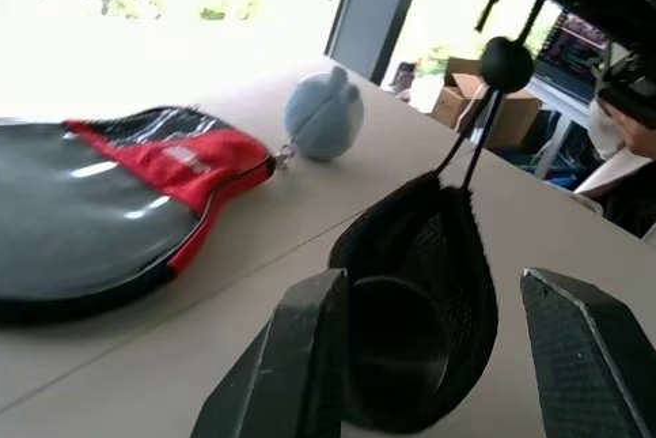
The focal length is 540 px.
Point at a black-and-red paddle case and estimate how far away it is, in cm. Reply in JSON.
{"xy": [74, 210], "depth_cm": 32.2}
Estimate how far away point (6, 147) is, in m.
0.34
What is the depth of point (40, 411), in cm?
23.9
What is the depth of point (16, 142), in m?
0.35
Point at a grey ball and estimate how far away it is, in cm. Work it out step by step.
Pixel: (323, 113)
Endpoints: (290, 139), (359, 91)
Size in pixels = √((359 − 290)² + (139 − 91)²) = 84 px
Actual size ≈ 7.7 cm
Depth = focal length × actual size ÷ size in pixels = 540 × 7.7 ÷ 84 = 49.5 cm
